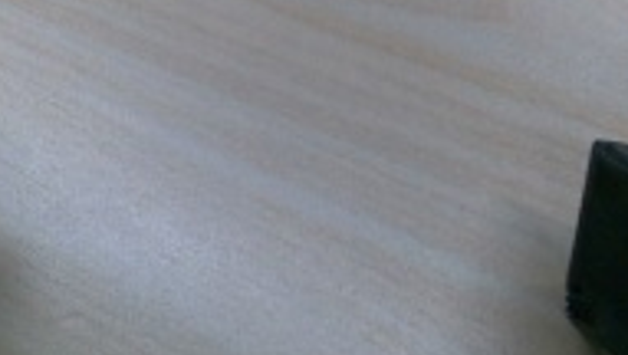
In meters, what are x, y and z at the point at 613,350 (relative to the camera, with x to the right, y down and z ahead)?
(0.036, 0.021, 0.095)

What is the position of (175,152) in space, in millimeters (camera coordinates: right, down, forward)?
(-22, -4, 109)

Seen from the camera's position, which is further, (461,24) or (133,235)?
(461,24)

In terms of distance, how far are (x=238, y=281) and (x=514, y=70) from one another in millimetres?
58

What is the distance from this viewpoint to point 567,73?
0.405ft

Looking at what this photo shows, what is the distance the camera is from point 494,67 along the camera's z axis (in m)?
0.12

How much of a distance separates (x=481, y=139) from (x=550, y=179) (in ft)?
0.04

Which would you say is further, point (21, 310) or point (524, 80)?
point (524, 80)

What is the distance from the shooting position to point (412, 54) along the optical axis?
12.1 cm

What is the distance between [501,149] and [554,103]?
1.3cm

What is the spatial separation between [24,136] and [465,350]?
2.83 inches

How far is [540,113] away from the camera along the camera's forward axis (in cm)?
12.0

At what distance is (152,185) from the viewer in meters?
0.11

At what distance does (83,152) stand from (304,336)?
43 millimetres

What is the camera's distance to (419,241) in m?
0.11

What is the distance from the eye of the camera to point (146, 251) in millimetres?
102

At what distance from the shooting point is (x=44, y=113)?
4.27 inches

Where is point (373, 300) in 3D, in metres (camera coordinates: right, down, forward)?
(0.008, 0.017, 0.103)

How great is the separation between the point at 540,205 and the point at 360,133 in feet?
0.09

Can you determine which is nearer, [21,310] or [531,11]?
[21,310]

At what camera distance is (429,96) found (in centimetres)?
11.8
